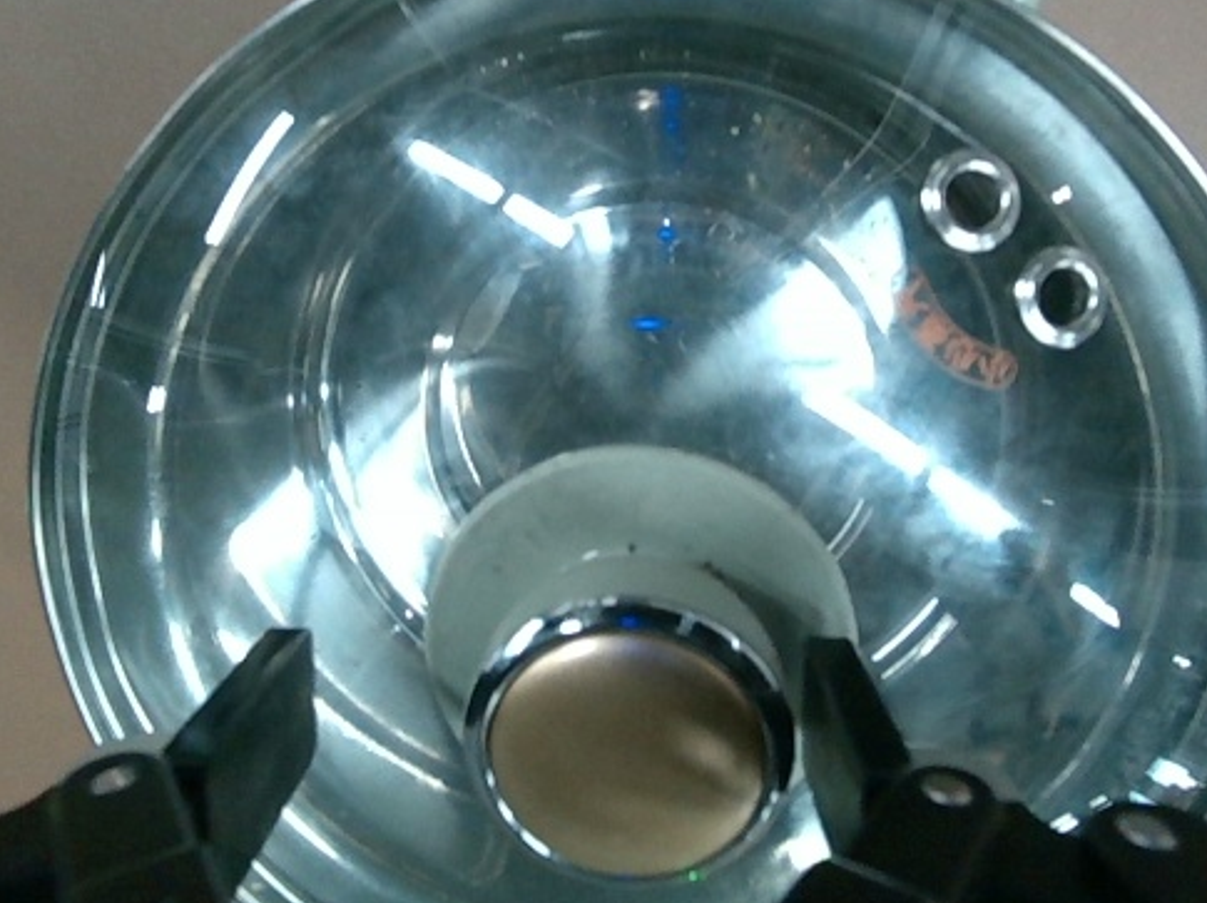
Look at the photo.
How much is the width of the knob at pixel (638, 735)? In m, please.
0.04 m
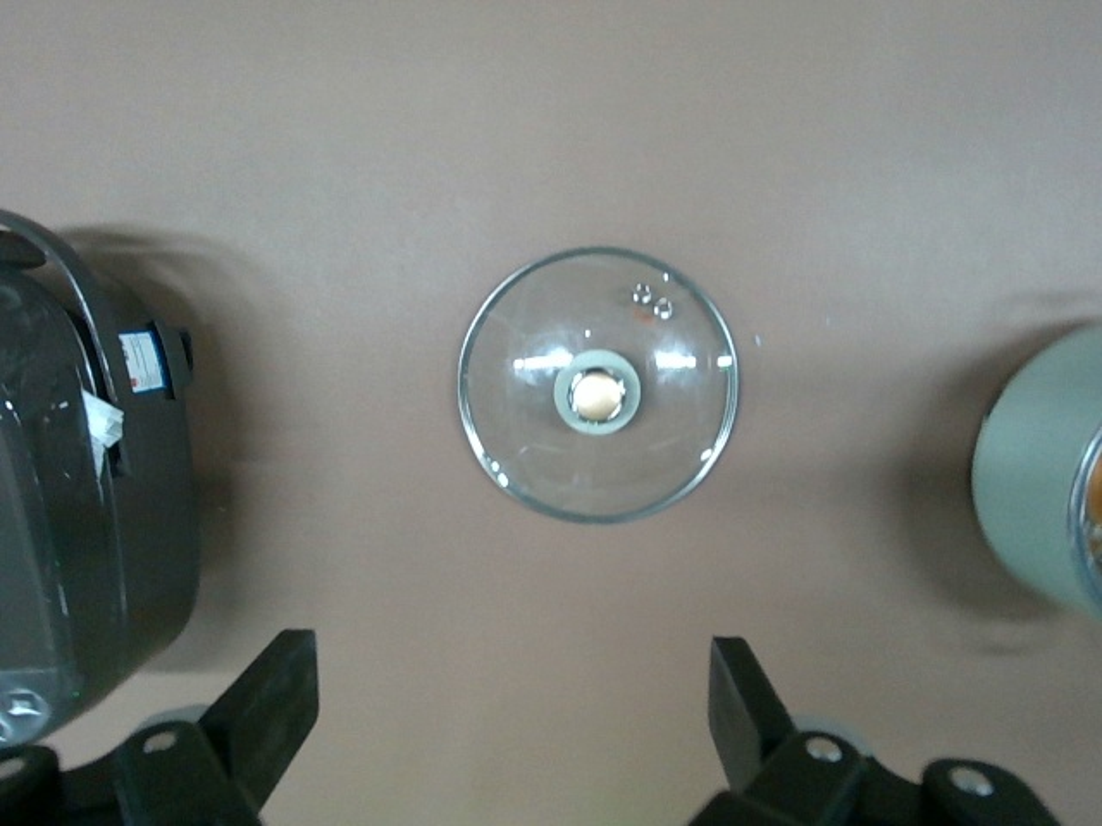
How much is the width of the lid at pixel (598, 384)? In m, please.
0.24 m
